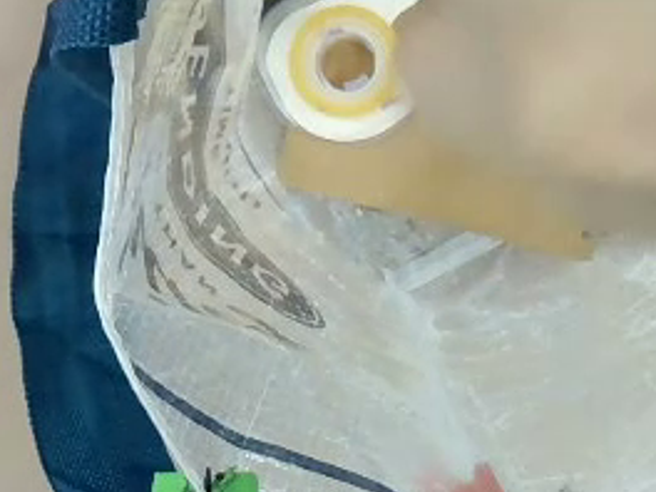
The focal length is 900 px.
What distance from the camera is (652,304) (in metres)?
0.42

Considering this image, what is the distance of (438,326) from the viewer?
1.304 feet

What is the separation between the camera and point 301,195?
0.38 metres

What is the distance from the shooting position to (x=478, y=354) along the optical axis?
401 mm

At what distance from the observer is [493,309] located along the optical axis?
401mm

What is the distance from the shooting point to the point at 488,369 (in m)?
0.40

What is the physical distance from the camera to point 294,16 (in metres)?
0.36

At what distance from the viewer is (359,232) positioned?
1.273ft

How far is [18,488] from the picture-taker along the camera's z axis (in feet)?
1.33

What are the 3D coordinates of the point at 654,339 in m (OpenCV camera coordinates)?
(0.160, 0.043, 0.418)

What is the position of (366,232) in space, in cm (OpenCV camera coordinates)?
(1.7, -0.6, 38.7)
